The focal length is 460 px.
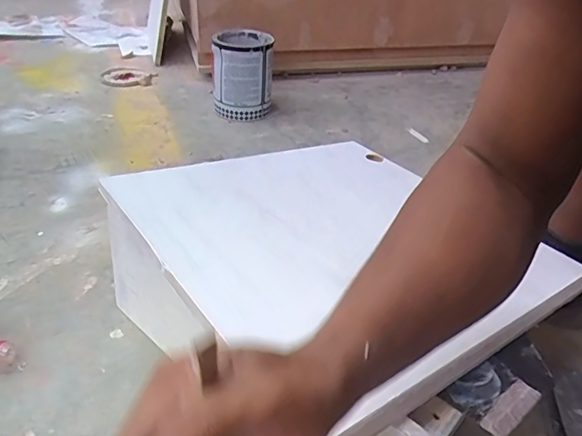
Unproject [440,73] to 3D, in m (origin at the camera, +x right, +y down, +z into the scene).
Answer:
(0.542, -0.525, 1.683)

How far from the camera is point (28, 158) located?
3.369 ft

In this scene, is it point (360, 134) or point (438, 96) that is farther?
point (438, 96)

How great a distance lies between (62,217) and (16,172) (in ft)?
0.657

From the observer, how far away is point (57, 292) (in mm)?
714

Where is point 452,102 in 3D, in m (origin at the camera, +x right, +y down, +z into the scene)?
(0.518, -0.372, 1.491)

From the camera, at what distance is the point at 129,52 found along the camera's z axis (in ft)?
5.573

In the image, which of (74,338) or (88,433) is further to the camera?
(74,338)

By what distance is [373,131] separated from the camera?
1309 millimetres

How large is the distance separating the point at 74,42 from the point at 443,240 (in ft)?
6.159

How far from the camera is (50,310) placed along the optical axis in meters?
0.688

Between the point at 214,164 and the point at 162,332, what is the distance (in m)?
0.258

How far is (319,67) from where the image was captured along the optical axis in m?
1.581

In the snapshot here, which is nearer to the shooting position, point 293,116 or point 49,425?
point 49,425

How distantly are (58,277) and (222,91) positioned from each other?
708 millimetres

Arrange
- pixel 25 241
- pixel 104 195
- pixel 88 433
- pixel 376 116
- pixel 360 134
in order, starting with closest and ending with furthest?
pixel 88 433, pixel 104 195, pixel 25 241, pixel 360 134, pixel 376 116

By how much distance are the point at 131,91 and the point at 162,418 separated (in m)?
1.343

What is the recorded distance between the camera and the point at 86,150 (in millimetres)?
1081

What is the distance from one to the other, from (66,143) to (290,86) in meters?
0.702

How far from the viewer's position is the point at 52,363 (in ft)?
2.033

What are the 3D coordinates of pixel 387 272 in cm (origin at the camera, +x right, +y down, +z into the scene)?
(6.0, 3.4, 29.1)

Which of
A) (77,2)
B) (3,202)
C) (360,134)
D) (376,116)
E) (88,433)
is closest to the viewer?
(88,433)

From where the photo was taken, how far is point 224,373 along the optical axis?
20.8 cm
